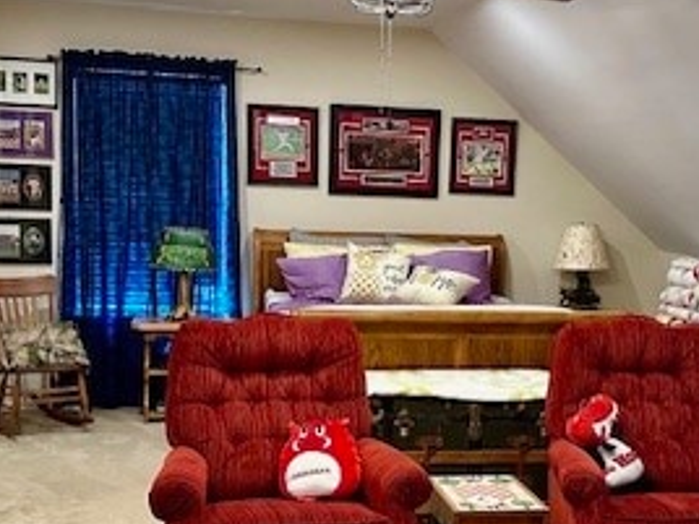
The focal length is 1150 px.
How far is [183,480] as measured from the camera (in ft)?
11.0

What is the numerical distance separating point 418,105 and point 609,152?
1.57m

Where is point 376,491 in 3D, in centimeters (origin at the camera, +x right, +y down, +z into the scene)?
(9, 71, 351)

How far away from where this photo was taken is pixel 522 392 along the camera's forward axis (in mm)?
4899

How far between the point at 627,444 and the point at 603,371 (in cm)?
29

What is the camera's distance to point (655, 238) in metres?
7.72

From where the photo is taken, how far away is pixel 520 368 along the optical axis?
5376 millimetres

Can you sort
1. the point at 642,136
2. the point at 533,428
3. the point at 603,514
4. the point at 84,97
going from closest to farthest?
the point at 603,514 → the point at 533,428 → the point at 642,136 → the point at 84,97

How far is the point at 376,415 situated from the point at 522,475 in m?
0.72

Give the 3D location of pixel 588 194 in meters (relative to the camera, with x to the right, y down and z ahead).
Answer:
(1.68, -0.48, 7.97)

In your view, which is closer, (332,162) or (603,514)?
(603,514)

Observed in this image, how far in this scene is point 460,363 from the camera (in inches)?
210

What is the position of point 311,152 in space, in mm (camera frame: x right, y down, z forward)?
(-235, -717, 7713)

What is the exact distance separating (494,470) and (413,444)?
393 mm

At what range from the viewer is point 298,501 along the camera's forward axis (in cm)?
356

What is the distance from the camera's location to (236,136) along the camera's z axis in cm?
762

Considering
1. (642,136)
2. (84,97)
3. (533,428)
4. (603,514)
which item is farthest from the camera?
(84,97)

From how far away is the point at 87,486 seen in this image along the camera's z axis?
18.2 ft

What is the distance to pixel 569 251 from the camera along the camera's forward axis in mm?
7601

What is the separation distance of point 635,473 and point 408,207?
4.24m

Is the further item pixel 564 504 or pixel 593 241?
pixel 593 241

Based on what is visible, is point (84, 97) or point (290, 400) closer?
point (290, 400)

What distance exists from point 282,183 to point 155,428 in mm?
1850
